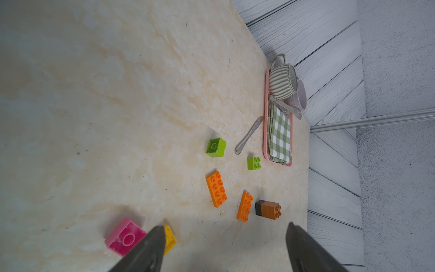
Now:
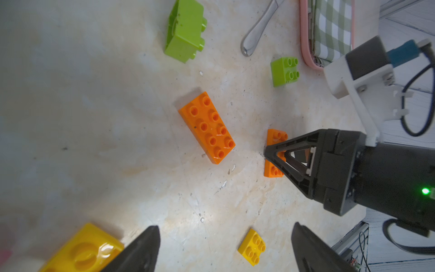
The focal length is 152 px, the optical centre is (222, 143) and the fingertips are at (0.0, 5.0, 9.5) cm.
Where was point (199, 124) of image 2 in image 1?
[214, 186]
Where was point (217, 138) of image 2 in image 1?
[220, 194]
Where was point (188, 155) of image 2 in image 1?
[205, 200]
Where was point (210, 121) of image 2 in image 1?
[218, 185]
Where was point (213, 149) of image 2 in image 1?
[217, 199]
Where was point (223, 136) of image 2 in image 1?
[222, 193]
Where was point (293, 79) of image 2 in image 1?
[258, 168]
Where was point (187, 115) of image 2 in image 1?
[210, 181]
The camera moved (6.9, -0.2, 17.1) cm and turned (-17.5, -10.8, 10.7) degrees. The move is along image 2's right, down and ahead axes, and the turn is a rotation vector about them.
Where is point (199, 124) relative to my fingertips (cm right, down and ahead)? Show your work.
In image 1: (214, 186)
Lens distortion: small
Corrected for the turn = (214, 186) rotated by (17.5, 10.8, -10.7) degrees = (246, 137)
Shift in x = 246 − 199 = 47 px
Pixels from centre = 246 − 222 = 24 px
Depth = (focal length × move right − pixels from centre × move ahead) / shift = (152 × 6.9 − 24 × 17.1) / 47 = (1048.8 − 410.4) / 47 = 638.4 / 47 = 13.6 cm
Right of the camera = (x − centre x) × depth / focal length = (199 − 222) × 13.6 / 152 = -2.1 cm
Down from the camera = (y − centre y) × depth / focal length = (124 − 143) × 13.6 / 152 = -1.7 cm
From the fingertips = (right, down, depth) − fingertips = (-2.1, -1.7, 13.6) − (0.0, 5.0, 9.5) = (-2.1, -6.7, 4.1) cm
Would the fingertips close on that exact spot? no
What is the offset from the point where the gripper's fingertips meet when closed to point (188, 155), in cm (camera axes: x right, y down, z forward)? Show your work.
In image 1: (205, 200)
Lens distortion: small
Corrected for the turn = (205, 200) rotated by (17.5, 10.8, -10.7) degrees = (240, 151)
Shift in x = 240 − 188 = 52 px
Pixels from centre = 240 − 222 = 18 px
Depth = (focal length × move right − pixels from centre × move ahead) / shift = (152 × 6.9 − 18 × 17.1) / 52 = (1048.8 − 307.8) / 52 = 741 / 52 = 14.2 cm
Right of the camera = (x − centre x) × depth / focal length = (188 − 222) × 14.2 / 152 = -3.2 cm
Down from the camera = (y − centre y) × depth / focal length = (155 − 143) × 14.2 / 152 = 1.1 cm
From the fingertips = (right, down, depth) − fingertips = (-3.2, 1.1, 14.2) − (0.0, 5.0, 9.5) = (-3.2, -3.9, 4.7) cm
Would the fingertips close on that exact spot? no
